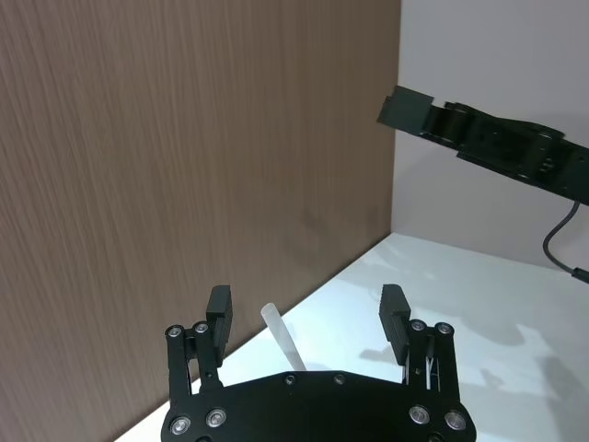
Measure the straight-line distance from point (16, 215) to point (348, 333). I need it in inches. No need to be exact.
My estimate is 15 in.

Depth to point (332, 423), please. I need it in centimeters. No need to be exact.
Estimated at 12 cm.

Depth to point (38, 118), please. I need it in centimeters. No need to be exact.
The camera is 25 cm from point (38, 118).

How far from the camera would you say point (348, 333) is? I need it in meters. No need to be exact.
Point (348, 333) sits about 0.49 m away.

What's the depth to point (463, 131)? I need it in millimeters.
I'd say 158 mm.

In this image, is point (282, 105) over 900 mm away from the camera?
No

